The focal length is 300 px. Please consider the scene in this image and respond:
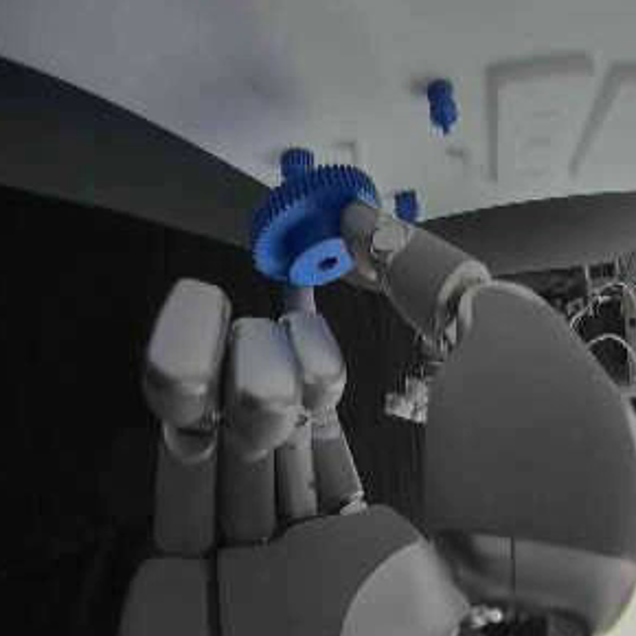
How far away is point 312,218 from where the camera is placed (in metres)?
0.122

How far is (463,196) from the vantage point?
0.764 feet

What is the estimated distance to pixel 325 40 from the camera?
10.3 centimetres

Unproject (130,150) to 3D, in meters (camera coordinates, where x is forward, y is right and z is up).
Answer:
(0.161, -0.122, 0.085)

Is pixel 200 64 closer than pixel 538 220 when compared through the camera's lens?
Yes

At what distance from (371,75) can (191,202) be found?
181mm

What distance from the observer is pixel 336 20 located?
9.3cm

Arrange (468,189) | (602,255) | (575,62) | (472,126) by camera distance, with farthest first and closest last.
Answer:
(602,255), (468,189), (472,126), (575,62)

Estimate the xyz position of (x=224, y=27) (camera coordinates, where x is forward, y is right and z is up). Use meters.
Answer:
(0.094, -0.040, 0.090)

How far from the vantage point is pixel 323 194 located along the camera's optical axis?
11.4 centimetres

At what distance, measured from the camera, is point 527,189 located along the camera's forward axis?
0.672 ft

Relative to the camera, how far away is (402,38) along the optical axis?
9.8 centimetres

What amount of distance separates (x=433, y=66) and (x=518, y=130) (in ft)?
0.224

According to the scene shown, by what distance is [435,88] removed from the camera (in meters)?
0.120

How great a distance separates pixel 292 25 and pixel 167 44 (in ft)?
0.169

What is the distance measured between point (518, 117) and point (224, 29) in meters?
0.148

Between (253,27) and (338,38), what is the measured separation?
3.4 cm

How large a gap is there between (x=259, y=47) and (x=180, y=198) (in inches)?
6.12

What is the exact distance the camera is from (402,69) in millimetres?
114

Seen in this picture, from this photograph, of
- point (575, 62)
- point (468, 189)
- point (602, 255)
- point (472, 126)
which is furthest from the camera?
point (602, 255)

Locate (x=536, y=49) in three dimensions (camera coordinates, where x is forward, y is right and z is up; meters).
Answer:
(0.086, 0.090, 0.098)

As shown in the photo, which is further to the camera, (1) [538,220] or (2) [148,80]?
(1) [538,220]

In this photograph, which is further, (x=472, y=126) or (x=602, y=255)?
(x=602, y=255)
